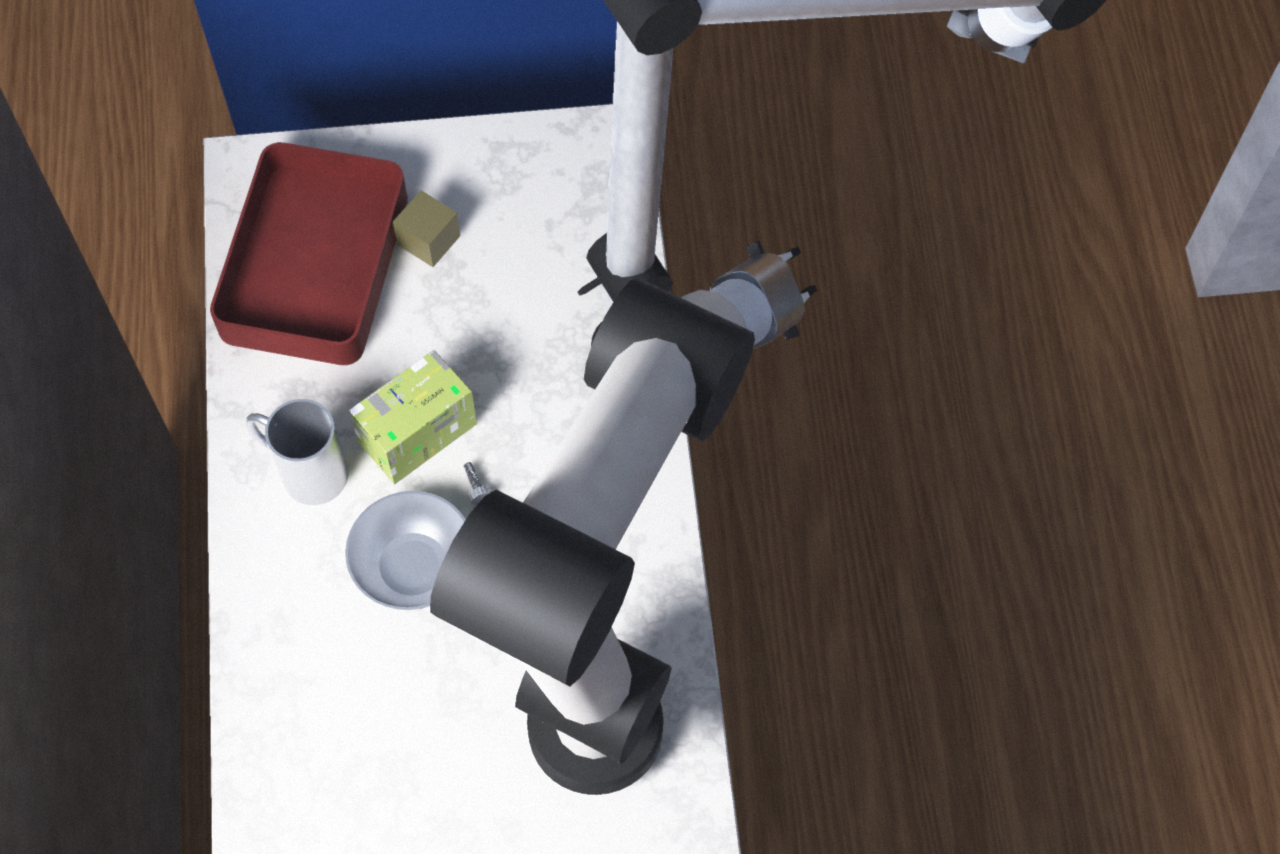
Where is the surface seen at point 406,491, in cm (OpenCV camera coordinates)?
(-24.1, 6.7, 204.3)

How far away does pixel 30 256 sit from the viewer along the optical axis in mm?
2237

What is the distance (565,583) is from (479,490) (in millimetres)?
704

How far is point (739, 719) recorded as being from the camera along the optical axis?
2.860 m

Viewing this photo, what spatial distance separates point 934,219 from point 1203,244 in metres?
0.424

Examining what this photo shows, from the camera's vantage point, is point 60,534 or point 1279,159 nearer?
point 60,534

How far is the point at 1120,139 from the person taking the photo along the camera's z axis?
3.290 meters

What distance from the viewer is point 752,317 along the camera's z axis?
5.738ft

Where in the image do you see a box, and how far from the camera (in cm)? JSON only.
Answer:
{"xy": [414, 416], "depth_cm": 203.8}

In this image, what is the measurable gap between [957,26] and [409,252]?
0.673m

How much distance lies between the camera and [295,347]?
2.136m

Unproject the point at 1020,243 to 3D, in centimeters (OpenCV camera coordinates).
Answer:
(61.5, -29.7, 320.3)

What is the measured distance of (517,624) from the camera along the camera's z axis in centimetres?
138.1

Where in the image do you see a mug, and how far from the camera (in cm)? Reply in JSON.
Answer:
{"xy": [299, 440], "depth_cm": 208.7}

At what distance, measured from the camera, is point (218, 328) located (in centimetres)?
213.9

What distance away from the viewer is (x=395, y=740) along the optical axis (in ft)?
6.483

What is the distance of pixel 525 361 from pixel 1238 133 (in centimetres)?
165.1

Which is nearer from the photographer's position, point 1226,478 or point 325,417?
point 325,417

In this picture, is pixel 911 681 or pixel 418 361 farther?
pixel 911 681
